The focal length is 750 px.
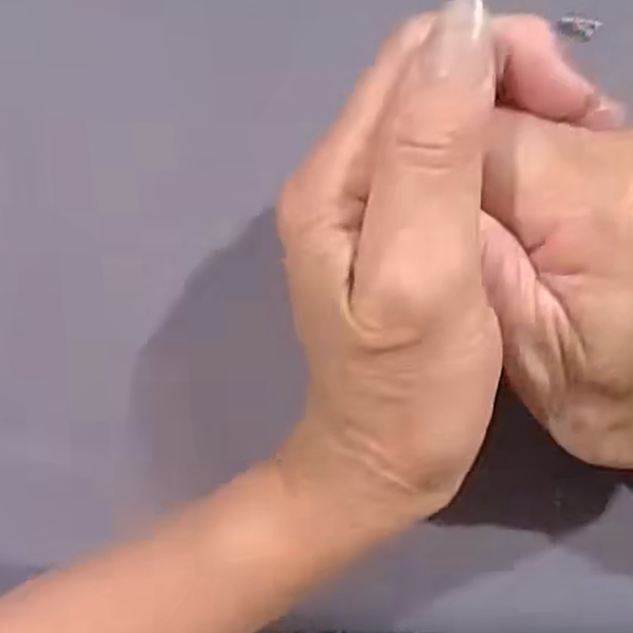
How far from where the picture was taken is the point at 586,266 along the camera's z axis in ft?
0.583

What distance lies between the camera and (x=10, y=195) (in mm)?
600

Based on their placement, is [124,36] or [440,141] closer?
[440,141]

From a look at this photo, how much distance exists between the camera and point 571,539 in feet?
0.831

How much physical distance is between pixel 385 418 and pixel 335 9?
2.151ft

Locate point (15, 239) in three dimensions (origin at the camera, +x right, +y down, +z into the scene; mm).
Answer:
(-235, -55, 603)

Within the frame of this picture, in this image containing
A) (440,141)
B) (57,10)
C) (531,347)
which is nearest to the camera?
(440,141)

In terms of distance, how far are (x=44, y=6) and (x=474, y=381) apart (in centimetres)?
56.7

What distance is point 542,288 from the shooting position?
0.183 m

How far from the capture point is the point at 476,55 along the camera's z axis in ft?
0.571

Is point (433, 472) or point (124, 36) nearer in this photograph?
point (433, 472)

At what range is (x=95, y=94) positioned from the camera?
2.166 ft

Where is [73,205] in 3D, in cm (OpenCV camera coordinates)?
(-20.2, -8.5, 64.7)

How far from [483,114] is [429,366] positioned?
0.176 feet

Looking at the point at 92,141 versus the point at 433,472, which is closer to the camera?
the point at 433,472

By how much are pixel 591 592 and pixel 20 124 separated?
0.533 m

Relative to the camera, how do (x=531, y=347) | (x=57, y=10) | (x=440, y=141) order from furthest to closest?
(x=57, y=10), (x=531, y=347), (x=440, y=141)

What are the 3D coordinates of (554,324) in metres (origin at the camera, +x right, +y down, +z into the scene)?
(0.056, 0.004, 0.182)

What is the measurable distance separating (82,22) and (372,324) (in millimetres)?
568

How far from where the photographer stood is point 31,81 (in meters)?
0.615

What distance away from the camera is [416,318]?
163 millimetres

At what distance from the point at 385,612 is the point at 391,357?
0.433ft

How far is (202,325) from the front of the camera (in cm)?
26.1
